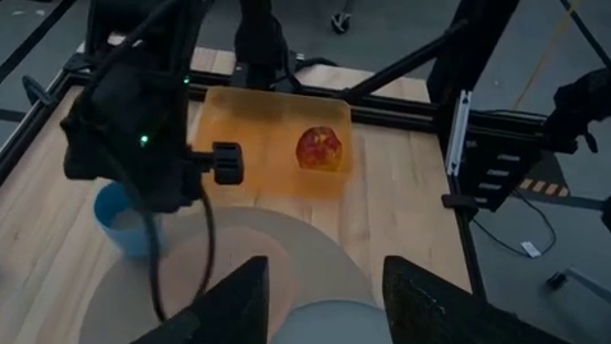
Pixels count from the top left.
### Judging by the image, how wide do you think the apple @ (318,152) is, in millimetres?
Maybe 70mm.

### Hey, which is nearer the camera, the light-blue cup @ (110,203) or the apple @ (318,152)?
Pretty sure it's the light-blue cup.

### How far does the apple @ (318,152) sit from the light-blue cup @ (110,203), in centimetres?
About 30.5cm apart.

